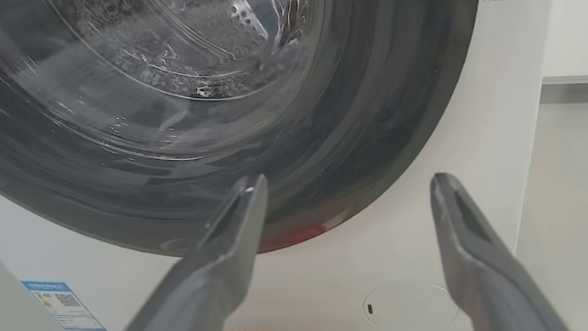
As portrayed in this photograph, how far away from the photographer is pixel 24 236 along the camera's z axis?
0.524 metres

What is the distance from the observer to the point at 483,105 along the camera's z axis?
32.1 cm

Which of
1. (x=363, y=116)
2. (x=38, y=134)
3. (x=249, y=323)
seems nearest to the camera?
(x=363, y=116)

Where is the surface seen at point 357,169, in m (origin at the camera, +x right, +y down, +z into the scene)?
(0.053, 0.004, 0.345)

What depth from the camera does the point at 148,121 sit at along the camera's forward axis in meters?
0.410

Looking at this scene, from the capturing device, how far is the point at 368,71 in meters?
0.310

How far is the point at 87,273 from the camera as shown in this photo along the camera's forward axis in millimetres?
541

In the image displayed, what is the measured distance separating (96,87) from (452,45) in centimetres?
31.8

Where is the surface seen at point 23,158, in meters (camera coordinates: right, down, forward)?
(-0.245, -0.006, 0.424)

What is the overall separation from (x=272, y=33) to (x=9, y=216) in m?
0.368

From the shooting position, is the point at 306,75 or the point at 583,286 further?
the point at 583,286

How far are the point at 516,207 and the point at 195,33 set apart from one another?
1.098 ft

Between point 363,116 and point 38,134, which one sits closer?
point 363,116

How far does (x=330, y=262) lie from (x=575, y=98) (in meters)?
0.868

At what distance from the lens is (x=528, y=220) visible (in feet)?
2.138

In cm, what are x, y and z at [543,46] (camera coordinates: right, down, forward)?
(18.4, -8.9, 28.7)

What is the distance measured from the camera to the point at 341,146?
1.126ft

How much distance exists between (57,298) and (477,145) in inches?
21.84

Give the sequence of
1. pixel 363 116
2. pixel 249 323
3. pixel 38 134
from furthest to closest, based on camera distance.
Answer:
pixel 249 323, pixel 38 134, pixel 363 116

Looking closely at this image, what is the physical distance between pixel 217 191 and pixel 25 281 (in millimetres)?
353

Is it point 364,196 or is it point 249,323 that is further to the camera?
point 249,323

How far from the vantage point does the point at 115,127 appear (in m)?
0.414

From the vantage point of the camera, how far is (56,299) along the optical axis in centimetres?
59.0
